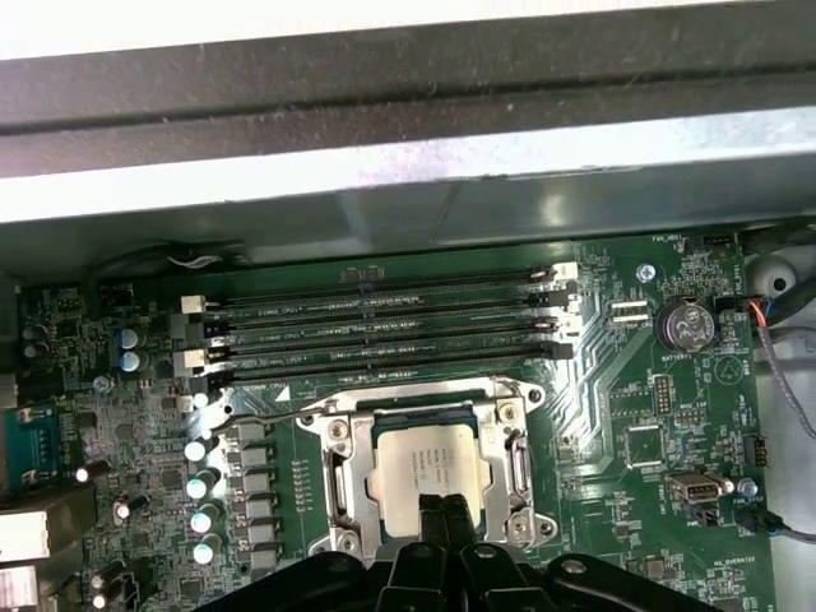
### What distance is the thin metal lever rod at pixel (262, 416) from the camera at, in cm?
20.6 centimetres

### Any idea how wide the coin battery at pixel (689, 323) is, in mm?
24 millimetres

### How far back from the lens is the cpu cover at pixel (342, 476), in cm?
20.0 centimetres

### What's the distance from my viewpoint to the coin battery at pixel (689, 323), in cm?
20.6 centimetres

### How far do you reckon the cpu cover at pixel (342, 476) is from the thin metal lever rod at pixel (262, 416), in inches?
1.6 inches

